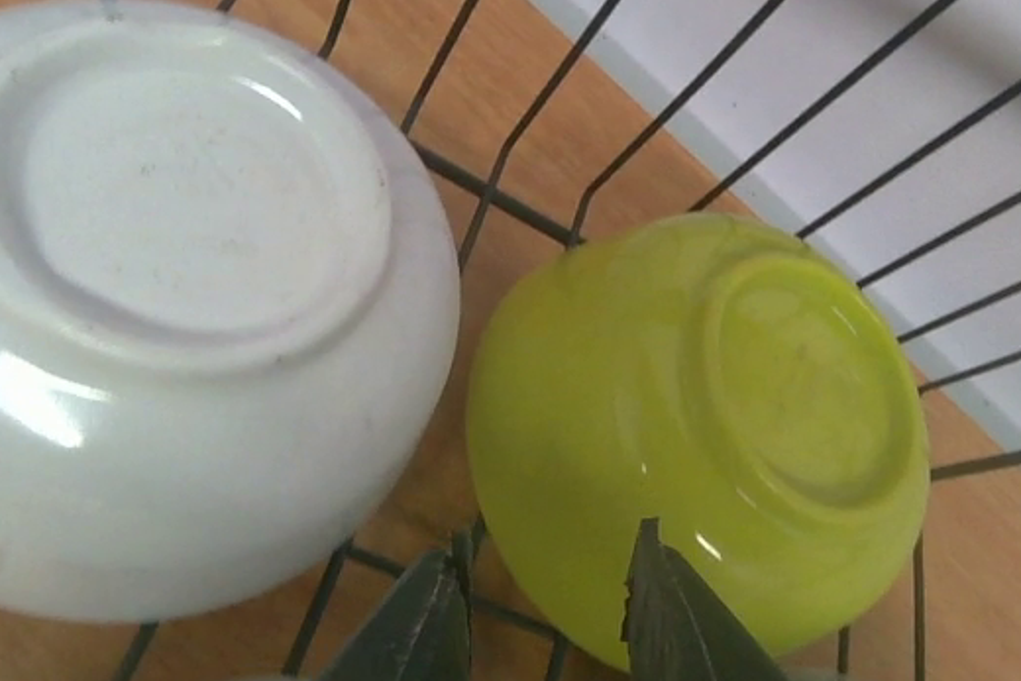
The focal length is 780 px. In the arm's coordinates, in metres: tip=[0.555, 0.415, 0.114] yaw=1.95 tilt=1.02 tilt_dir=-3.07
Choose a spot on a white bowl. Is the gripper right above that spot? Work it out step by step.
White bowl: pixel (191, 301)
Spot straight below the gripper: (362, 648)
Offset right in the image ≈ -0.048 m
Offset up in the image ≈ 0.036 m
Image right, in the arm's axes = (cos(yaw), sin(yaw)) = (cos(1.95), sin(1.95)) = (-0.370, 0.929)
Image up, in the arm's axes = (-sin(yaw), cos(yaw)) = (-0.929, -0.370)
Move = offset right · image right + offset up · image up = -0.048 · (-0.370, 0.929) + 0.036 · (-0.929, -0.370) = (-0.016, -0.058) m
Target = tip + move = (0.555, 0.415) + (-0.016, -0.058) = (0.539, 0.357) m
Distance to move = √((-0.016)² + (-0.058)²) = 0.060 m
Lined up (within 0.02 m)? 0.060 ≥ 0.02, so no
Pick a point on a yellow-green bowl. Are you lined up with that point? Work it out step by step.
Yellow-green bowl: pixel (690, 371)
Spot straight below the gripper: (362, 648)
Offset right in the image ≈ 0.039 m
Offset up in the image ≈ 0.046 m
Image right, in the arm's axes = (cos(yaw), sin(yaw)) = (cos(1.95), sin(1.95)) = (-0.370, 0.929)
Image up, in the arm's axes = (-sin(yaw), cos(yaw)) = (-0.929, -0.370)
Move = offset right · image right + offset up · image up = 0.039 · (-0.370, 0.929) + 0.046 · (-0.929, -0.370) = (-0.057, 0.019) m
Target = tip + move = (0.555, 0.415) + (-0.057, 0.019) = (0.498, 0.434) m
Distance to move = √((-0.057)² + 0.019²) = 0.060 m
Lined up (within 0.02 m)? 0.060 ≥ 0.02, so no
